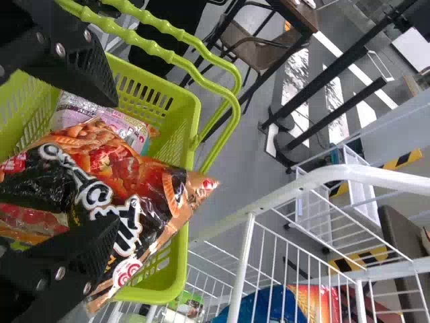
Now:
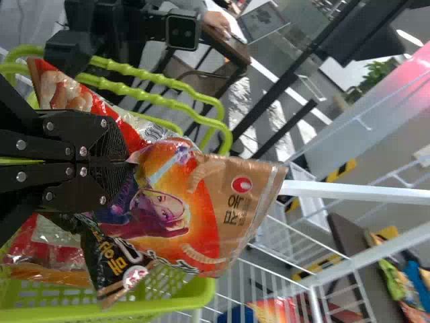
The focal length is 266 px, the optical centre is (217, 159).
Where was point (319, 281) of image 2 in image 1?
[370, 277]
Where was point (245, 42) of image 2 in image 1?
[314, 6]
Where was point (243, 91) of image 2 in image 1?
[301, 64]
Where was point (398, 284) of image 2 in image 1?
out of view
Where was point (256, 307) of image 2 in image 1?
[297, 291]
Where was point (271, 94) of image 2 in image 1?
[332, 70]
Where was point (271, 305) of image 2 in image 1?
[313, 292]
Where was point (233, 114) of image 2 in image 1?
[287, 88]
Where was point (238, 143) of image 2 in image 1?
[288, 119]
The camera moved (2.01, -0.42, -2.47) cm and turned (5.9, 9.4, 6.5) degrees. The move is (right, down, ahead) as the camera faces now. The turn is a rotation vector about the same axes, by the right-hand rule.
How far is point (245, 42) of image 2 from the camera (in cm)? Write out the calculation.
In image 1: (314, 6)
Lens distortion: small
With the camera's turn undone = (314, 6) rotated by (-5.9, -9.4, -6.5) degrees = (249, 39)
Parallax in x = 249 - 245 = 4 px, too small to triangulate
Estimated depth: about 138.8 cm
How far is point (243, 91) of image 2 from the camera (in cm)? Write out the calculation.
In image 1: (301, 64)
Lens distortion: small
With the camera's turn undone = (301, 64) rotated by (-5.9, -9.4, -6.5) degrees = (244, 91)
Parallax in x = 244 - 243 = 1 px, too small to triangulate
Estimated depth: about 375.7 cm
